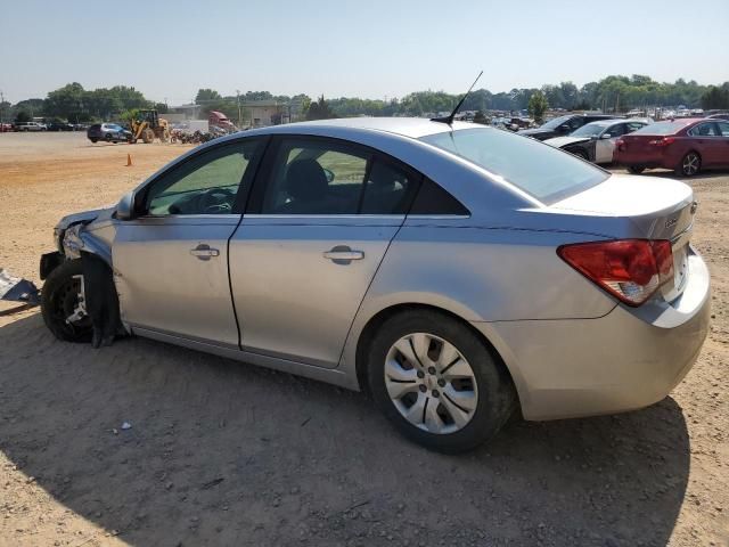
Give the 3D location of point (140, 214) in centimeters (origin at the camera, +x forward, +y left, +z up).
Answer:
(405, 151, 40)

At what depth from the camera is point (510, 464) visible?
2.98 m

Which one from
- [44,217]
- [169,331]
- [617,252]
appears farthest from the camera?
[44,217]

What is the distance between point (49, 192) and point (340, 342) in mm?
14318

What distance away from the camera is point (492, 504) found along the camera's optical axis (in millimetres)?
2703

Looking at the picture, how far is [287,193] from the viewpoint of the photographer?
3.49 m

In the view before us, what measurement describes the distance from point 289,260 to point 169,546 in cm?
148

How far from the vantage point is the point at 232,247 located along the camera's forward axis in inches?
137

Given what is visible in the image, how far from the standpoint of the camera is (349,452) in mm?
3146

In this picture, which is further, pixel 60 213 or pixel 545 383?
pixel 60 213

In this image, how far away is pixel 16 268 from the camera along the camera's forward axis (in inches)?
275

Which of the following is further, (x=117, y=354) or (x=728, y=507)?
(x=117, y=354)

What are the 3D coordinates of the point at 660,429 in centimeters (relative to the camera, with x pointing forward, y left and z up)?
(322, -159, -83)

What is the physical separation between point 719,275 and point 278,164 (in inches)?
181

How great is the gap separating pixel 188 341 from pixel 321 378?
1.07 m

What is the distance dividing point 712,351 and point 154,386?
12.4ft

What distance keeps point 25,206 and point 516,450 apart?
12.3 meters

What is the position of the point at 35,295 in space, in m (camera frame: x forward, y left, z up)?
(5.46, 2.99, -0.20)

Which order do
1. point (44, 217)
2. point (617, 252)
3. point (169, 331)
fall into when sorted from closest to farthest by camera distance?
point (617, 252) < point (169, 331) < point (44, 217)

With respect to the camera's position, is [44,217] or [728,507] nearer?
[728,507]

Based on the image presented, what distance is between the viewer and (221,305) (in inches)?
143

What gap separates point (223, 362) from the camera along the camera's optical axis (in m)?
4.28

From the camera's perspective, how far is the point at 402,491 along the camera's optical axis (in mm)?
2807
